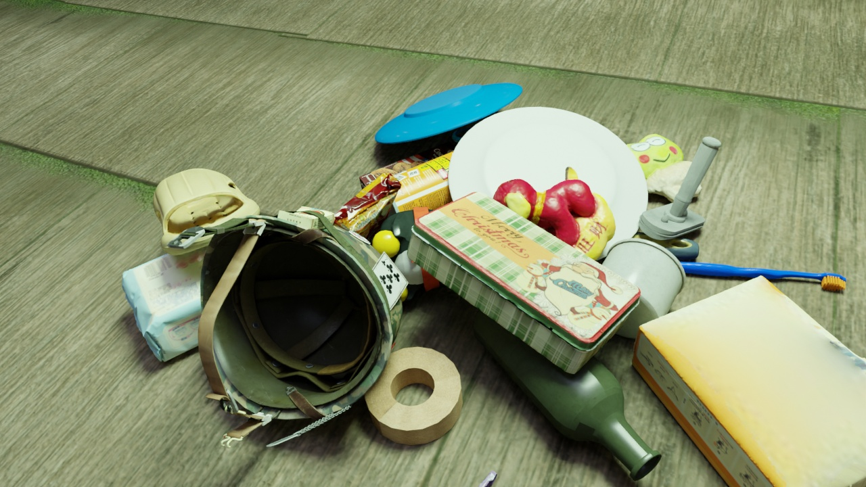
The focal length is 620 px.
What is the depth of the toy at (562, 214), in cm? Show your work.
Endpoints: (500, 184), (605, 247)
True size ≈ 13.3 cm
Apparent size = sqrt((605 - 500)^2 + (247 - 184)^2) = 122 px
Distance = focal length * true size / apparent size = 620 * 13.3 / 122 = 67.6 cm
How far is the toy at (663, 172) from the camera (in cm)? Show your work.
Endpoints: (643, 137), (672, 200)
True size ≈ 9.1 cm
Apparent size = sqrt((672 - 643)^2 + (200 - 137)^2) = 69 px
Distance = focal length * true size / apparent size = 620 * 9.1 / 69 = 81.8 cm
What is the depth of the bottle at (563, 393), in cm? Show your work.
Endpoints: (478, 312), (644, 477)
True size ≈ 21.7 cm
Apparent size = sqrt((644 - 478)^2 + (477 - 312)^2) = 234 px
Distance = focal length * true size / apparent size = 620 * 21.7 / 234 = 57.5 cm
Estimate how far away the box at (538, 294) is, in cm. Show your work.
Endpoints: (432, 211), (611, 338)
True size ≈ 20.9 cm
Apparent size = sqrt((611 - 432)^2 + (338 - 211)^2) = 219 px
Distance = focal length * true size / apparent size = 620 * 20.9 / 219 = 59.2 cm
